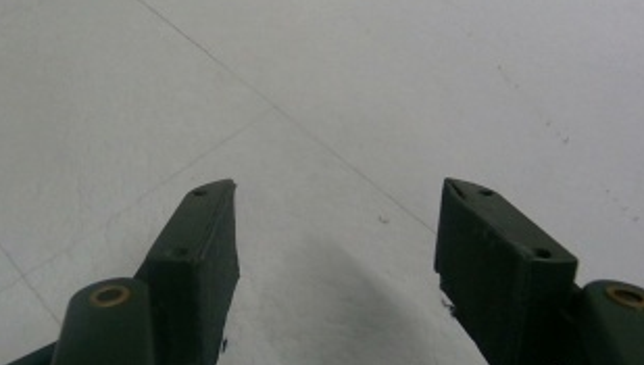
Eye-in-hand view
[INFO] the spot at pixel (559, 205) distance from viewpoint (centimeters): 15.6
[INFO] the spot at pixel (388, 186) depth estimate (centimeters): 14.9
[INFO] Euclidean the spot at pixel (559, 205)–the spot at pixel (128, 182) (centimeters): 14.0
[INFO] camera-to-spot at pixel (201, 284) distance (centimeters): 6.9
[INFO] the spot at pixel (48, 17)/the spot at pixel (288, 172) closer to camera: spot at pixel (288, 172)
